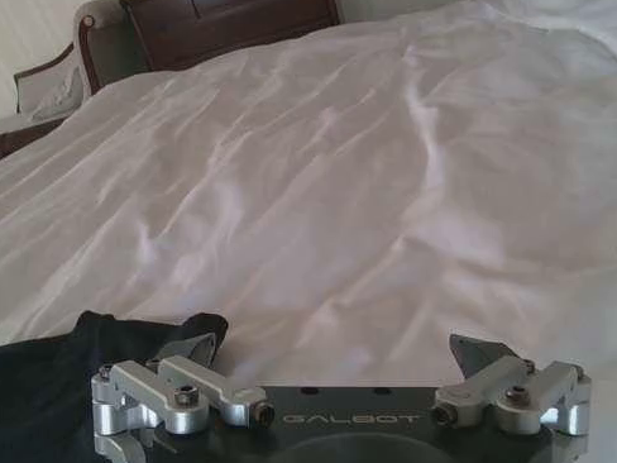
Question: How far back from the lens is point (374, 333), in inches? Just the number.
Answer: 12.5

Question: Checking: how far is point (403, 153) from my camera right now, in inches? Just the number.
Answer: 20.5

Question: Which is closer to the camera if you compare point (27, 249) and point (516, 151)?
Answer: point (516, 151)

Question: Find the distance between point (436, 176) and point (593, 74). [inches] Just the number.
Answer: 9.5

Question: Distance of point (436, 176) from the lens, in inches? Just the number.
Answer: 17.6

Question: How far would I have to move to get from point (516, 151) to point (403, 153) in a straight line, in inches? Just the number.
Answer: 4.7

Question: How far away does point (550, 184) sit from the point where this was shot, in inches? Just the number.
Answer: 15.1

